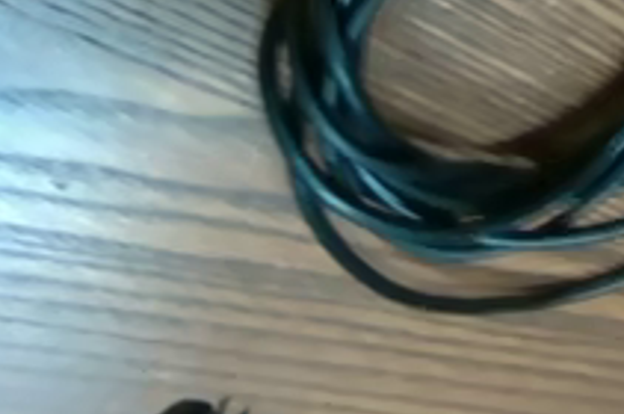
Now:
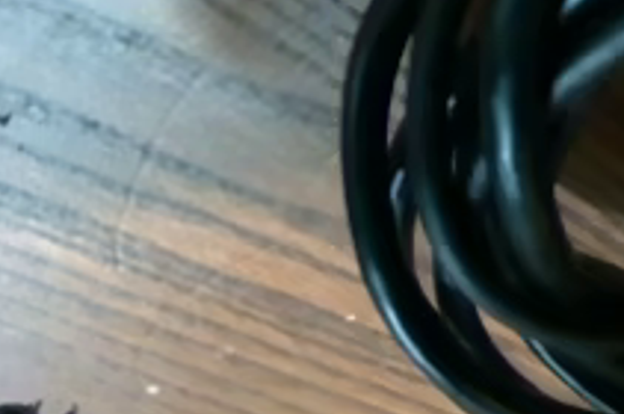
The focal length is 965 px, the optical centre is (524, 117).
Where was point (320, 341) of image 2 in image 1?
[268, 290]
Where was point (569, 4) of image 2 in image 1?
[345, 5]
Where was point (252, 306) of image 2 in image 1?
[222, 276]
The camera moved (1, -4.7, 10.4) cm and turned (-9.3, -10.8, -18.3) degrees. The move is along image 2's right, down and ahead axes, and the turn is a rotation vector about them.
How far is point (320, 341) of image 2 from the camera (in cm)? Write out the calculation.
Same point in image 1: (268, 290)
Lens distortion: small
Without the rotation = (268, 290) rotated by (9.3, 10.8, 18.3) degrees = (440, 74)
Parallax in y = 74 - 341 = -267 px
Pixels from centre = 74 - 117 = -43 px
Depth = (focal length * move down - pixels from centre * move ahead) / parallax = (965 * (-4.7) - (-43) * 10.4) / (-267) = (-4535.5 - (-447.2)) / (-267) = -4088.3 / (-267) = 15.3 cm
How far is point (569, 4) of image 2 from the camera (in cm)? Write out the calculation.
Same point in image 1: (345, 5)
Lens distortion: small
Without the rotation = (345, 5) rotated by (9.3, 10.8, 18.3) degrees = (594, -177)
Parallax in y = -177 - 4 = -181 px
Pixels from centre = -177 - 117 = -294 px
Depth = (focal length * move down - pixels from centre * move ahead) / parallax = (965 * (-4.7) - (-294) * 10.4) / (-181) = (-4535.5 - (-3057.6)) / (-181) = -1477.9 / (-181) = 8.2 cm
